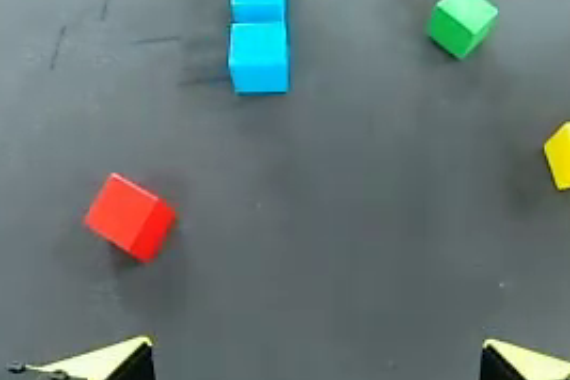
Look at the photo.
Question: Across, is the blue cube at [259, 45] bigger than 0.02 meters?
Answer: Yes.

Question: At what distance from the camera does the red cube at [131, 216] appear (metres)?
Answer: ~0.202 meters.

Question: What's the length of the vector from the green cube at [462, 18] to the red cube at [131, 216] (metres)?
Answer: ~0.214 meters.

